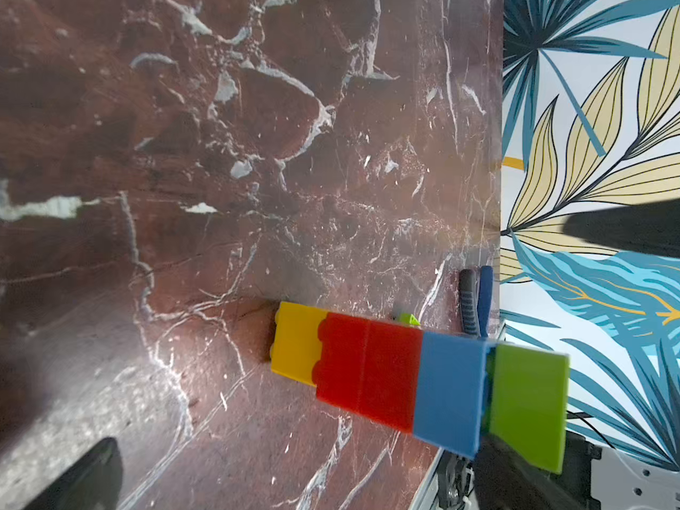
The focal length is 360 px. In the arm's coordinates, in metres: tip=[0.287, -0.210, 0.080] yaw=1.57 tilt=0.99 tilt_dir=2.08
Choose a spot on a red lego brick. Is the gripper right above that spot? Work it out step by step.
Red lego brick: at (368, 367)
Spot straight below the gripper: (160, 387)
Gap right in the image ≈ 0.045 m
Gap up in the image ≈ 0.007 m
Image right, in the arm's axes = (cos(yaw), sin(yaw)) = (cos(1.57), sin(1.57)) = (0.001, 1.000)
Image up, in the arm's axes = (-sin(yaw), cos(yaw)) = (-1.000, 0.001)
Move = gap right × image right + gap up × image up = 0.045 × (0.001, 1.000) + 0.007 × (-1.000, 0.001) = (-0.007, 0.045) m
Goal = tip + move = (0.287, -0.210) + (-0.007, 0.045) = (0.280, -0.165) m
Length of the move = √((-0.007)² + 0.045²) = 0.046 m
Lined up (within 0.02 m)? 0.046 ≥ 0.02, so no
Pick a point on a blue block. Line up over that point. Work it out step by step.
Blue block: at (453, 358)
Spot straight below the gripper: (160, 387)
Gap right in the image ≈ 0.046 m
Gap up in the image ≈ 0.016 m
Image right, in the arm's axes = (cos(yaw), sin(yaw)) = (cos(1.57), sin(1.57)) = (0.001, 1.000)
Image up, in the arm's axes = (-sin(yaw), cos(yaw)) = (-1.000, 0.001)
Move = gap right × image right + gap up × image up = 0.046 × (0.001, 1.000) + 0.016 × (-1.000, 0.001) = (-0.016, 0.046) m
Goal = tip + move = (0.287, -0.210) + (-0.016, 0.046) = (0.271, -0.164) m
Length of the move = √((-0.016)² + 0.046²) = 0.049 m
Already lined up (within 0.02 m)? 0.049 ≥ 0.02, so no
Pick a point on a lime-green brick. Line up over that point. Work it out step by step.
Lime-green brick: at (531, 374)
Spot straight below the gripper: (160, 387)
Gap right in the image ≈ 0.058 m
Gap up in the image ≈ 0.012 m
Image right, in the arm's axes = (cos(yaw), sin(yaw)) = (cos(1.57), sin(1.57)) = (0.001, 1.000)
Image up, in the arm's axes = (-sin(yaw), cos(yaw)) = (-1.000, 0.001)
Move = gap right × image right + gap up × image up = 0.058 × (0.001, 1.000) + 0.012 × (-1.000, 0.001) = (-0.012, 0.058) m
Goal = tip + move = (0.287, -0.210) + (-0.012, 0.058) = (0.275, -0.152) m
Length of the move = √((-0.012)² + 0.058²) = 0.059 m
Already lined up (within 0.02 m)? 0.059 ≥ 0.02, so no
